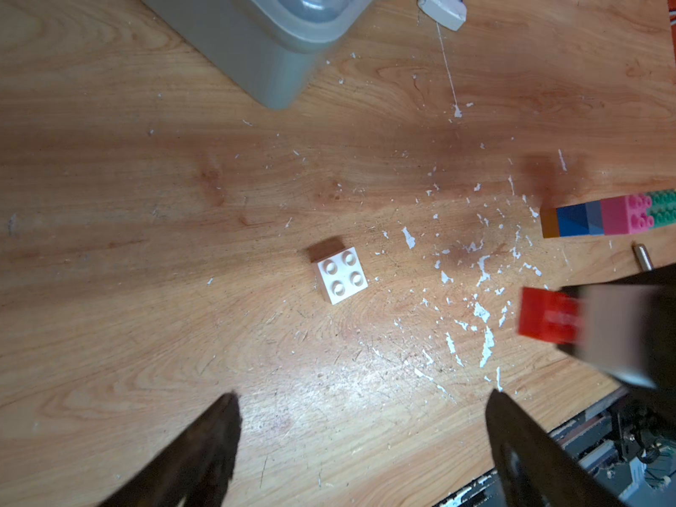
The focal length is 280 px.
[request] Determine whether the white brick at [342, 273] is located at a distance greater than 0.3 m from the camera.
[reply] nope
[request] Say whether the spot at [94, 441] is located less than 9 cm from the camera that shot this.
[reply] nope
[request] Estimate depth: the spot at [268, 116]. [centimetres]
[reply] 22.2
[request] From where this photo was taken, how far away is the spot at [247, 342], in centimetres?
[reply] 21.1
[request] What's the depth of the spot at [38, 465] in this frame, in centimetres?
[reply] 17.5
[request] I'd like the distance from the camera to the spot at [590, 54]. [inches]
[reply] 14.7
